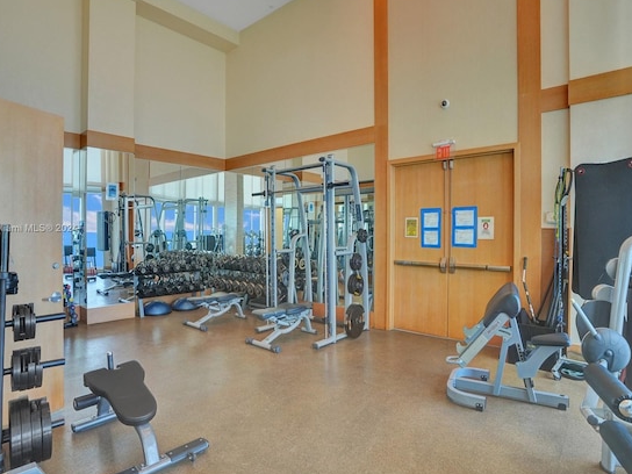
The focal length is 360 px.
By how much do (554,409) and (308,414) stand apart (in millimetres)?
1988

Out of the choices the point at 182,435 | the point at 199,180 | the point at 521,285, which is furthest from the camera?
the point at 199,180

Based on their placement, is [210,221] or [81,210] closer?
[81,210]

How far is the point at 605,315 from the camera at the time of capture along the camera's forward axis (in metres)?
2.48

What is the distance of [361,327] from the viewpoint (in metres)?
4.86

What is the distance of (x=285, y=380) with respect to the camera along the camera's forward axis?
11.4 ft

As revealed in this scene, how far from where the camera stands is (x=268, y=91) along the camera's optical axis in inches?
273

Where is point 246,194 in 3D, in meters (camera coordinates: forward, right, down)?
(7.34, -1.43, -0.88)

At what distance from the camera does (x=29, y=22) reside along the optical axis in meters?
5.19

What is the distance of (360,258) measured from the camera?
491cm

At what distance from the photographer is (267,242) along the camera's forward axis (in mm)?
5908

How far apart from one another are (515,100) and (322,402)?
13.0ft

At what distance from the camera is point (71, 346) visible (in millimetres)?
4408

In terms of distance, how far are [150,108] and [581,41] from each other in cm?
658

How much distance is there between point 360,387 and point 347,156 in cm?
359

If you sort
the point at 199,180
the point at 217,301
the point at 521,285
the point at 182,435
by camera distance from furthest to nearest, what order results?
the point at 199,180 → the point at 217,301 → the point at 521,285 → the point at 182,435

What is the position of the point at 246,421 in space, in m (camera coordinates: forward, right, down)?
(2.73, -0.52, 1.38)

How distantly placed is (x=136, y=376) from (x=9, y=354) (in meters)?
1.02

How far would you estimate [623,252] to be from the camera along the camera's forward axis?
6.91 feet

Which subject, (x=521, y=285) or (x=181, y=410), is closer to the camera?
(x=181, y=410)

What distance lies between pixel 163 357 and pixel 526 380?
3.63m

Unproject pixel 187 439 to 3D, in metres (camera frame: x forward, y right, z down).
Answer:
(2.47, -0.88, 1.39)

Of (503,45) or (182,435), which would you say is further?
(503,45)
